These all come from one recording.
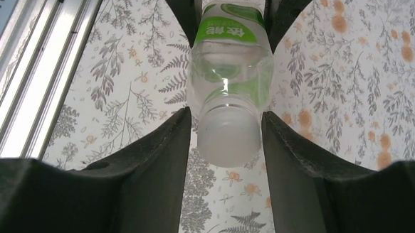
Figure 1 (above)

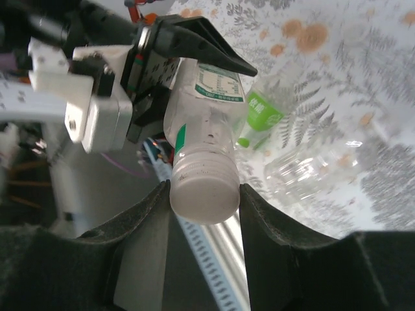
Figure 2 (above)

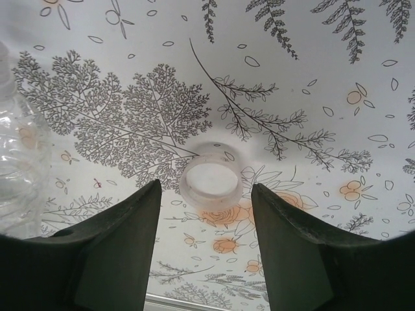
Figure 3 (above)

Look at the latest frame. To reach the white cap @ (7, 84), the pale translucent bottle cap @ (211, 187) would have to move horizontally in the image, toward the left.
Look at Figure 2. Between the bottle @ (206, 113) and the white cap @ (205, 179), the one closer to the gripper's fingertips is the white cap.
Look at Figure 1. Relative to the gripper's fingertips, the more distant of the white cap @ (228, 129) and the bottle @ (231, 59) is the bottle.
